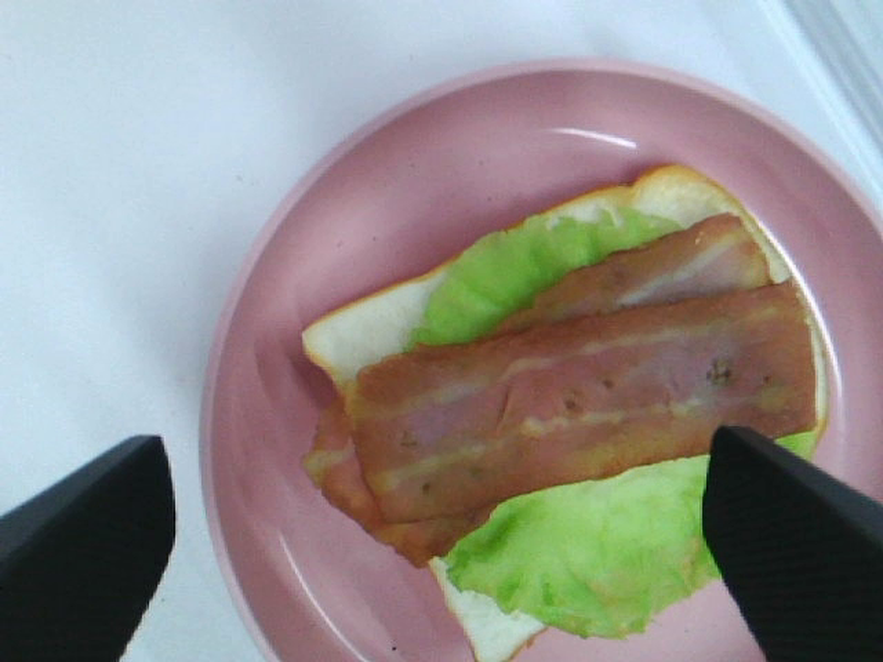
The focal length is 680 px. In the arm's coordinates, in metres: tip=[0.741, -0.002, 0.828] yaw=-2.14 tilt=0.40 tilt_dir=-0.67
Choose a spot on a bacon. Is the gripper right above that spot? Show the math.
Bacon: at (471, 426)
Spot straight below the gripper: (424, 427)
Offset right in the image ≈ 0.012 m
Offset up in the image ≈ -0.001 m
Image right, in the arm's axes = (cos(yaw), sin(yaw)) = (cos(-2.14), sin(-2.14)) = (-0.539, -0.842)
Image up, in the arm's axes = (-sin(yaw), cos(yaw)) = (0.842, -0.539)
Move = offset right * image right + offset up * image up = 0.012 * (-0.539, -0.842) + (-0.001) * (0.842, -0.539) = (-0.007, -0.010) m
New position = tip + move = (0.741, -0.002) + (-0.007, -0.010) = (0.734, -0.012) m
Distance to move = sqrt((-0.007)^2 + (-0.010)^2) = 0.012 m
Lined up (within 0.02 m)? 0.012 < 0.02, so yes
